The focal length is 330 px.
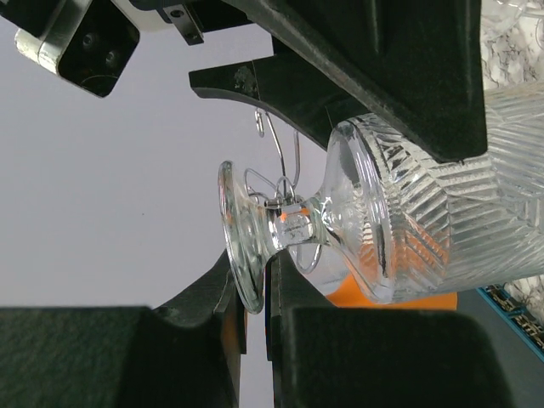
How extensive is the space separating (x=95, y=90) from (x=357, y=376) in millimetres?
184

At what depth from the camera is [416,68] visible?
0.085 meters

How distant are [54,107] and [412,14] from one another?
0.748m

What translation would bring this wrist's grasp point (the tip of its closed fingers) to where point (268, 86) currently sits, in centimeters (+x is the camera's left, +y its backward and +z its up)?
(-0.3, -3.6, 8.7)

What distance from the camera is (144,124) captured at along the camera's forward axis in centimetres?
68.8

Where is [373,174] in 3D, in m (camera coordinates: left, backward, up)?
(-0.028, -0.093, 0.009)

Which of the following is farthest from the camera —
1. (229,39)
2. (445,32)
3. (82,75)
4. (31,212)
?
(229,39)

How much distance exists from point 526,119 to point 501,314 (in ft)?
1.367

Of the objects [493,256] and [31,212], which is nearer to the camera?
[493,256]

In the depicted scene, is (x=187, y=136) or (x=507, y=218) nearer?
(x=507, y=218)

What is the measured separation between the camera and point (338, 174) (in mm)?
110

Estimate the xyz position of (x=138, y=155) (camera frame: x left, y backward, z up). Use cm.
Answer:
(27.9, -67.6, 10.8)

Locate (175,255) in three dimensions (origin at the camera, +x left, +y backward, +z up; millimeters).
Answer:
(200, -670, -95)

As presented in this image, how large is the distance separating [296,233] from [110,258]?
2.030 feet

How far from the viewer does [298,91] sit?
0.601ft

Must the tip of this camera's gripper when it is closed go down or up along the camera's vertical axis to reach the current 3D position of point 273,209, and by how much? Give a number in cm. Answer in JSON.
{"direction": "up", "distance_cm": 1.8}

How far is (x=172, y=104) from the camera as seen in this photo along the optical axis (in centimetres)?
71.0

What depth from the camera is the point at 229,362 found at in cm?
6.6

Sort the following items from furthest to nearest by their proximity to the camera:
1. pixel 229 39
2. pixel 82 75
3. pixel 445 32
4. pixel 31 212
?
pixel 229 39, pixel 31 212, pixel 82 75, pixel 445 32

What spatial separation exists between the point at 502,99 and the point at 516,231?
0.040 metres

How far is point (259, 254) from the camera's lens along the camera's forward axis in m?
0.110

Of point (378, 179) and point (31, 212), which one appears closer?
point (378, 179)

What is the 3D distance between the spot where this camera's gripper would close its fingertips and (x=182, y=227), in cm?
56.3

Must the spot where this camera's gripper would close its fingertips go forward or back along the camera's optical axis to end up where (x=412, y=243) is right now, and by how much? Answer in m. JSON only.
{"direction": "back", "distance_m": 0.057}

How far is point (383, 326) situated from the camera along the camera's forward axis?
0.032 metres

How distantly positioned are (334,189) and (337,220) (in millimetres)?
11

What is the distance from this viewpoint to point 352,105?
0.179 m
